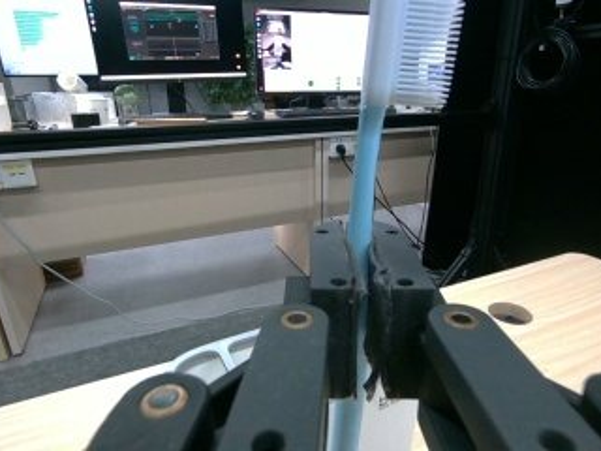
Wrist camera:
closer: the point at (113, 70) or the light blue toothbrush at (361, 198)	the light blue toothbrush at (361, 198)
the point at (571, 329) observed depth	441mm
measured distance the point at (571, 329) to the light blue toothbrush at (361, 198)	469mm
